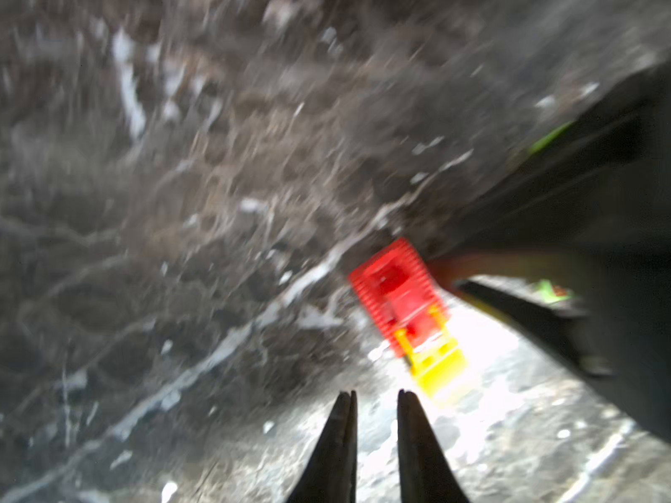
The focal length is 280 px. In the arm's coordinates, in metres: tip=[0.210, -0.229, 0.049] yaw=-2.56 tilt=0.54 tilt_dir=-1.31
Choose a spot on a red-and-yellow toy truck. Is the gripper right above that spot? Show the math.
Red-and-yellow toy truck: at (407, 313)
Where the gripper would land: (362, 362)
Offset right in the picture ≈ 0.018 m
Offset up in the picture ≈ 0.023 m
Picture right, in the arm's axes = (cos(yaw), sin(yaw)) = (cos(-2.56), sin(-2.56)) = (-0.836, -0.549)
Picture up, in the arm's axes = (-sin(yaw), cos(yaw)) = (0.549, -0.836)
Move = offset right × picture right + offset up × picture up = 0.018 × (-0.836, -0.549) + 0.023 × (0.549, -0.836) = (-0.002, -0.029) m
Goal = tip + move = (0.210, -0.229) + (-0.002, -0.029) = (0.208, -0.258) m
Length of the move = √((-0.002)² + (-0.029)²) = 0.029 m
Lined up (within 0.02 m)? 0.029 ≥ 0.02, so no
